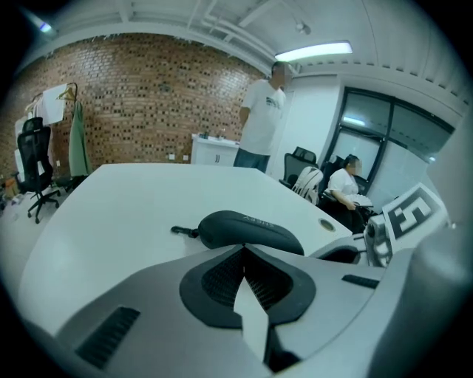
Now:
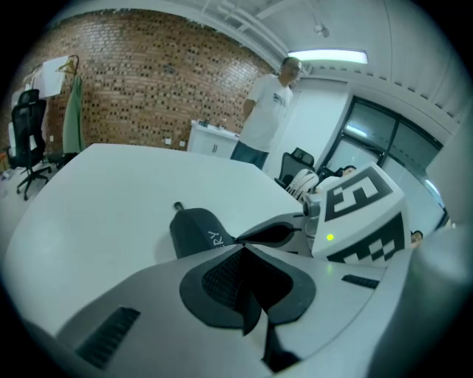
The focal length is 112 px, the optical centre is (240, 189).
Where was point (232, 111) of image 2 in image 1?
[230, 121]
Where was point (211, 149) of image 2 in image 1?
[214, 159]
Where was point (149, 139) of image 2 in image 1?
[153, 156]
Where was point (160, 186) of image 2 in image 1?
[170, 199]
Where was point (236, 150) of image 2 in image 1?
[238, 158]
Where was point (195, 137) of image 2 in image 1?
[197, 150]
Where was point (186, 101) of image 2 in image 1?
[185, 116]
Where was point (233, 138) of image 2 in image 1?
[233, 146]
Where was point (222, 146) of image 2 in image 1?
[224, 155]
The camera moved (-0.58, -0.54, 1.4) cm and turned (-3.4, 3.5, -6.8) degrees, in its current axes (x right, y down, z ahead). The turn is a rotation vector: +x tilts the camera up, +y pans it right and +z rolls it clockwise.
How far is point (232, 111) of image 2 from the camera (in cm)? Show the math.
Match in image 1: (230, 121)
Lens distortion: too large to triangulate
Estimated depth ≈ 180.0 cm
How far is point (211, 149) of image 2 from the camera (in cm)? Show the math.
Match in image 1: (214, 159)
Lens distortion: small
Corrected for the turn = (214, 159) rotated by (3.4, -3.5, 6.8) degrees = (210, 148)
Shift in x = 210 - 211 = -1 px, too small to triangulate
Estimated depth ≈ 158.9 cm
